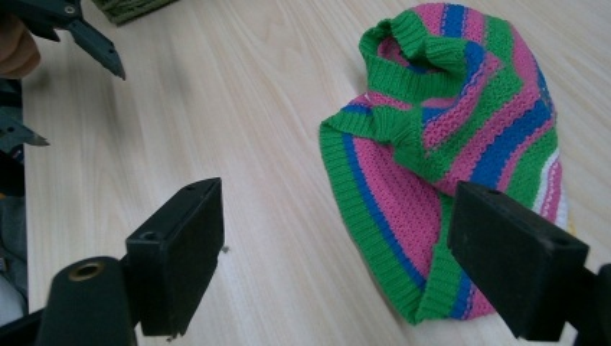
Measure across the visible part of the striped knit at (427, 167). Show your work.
Actual size ≈ 13.3 cm
Opposite edges: (336, 198), (553, 126)
Size in the image = √((553 − 336)² + (198 − 126)²) = 229 px
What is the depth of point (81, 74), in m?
0.306
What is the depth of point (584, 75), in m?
0.216
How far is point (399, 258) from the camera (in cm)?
18.6
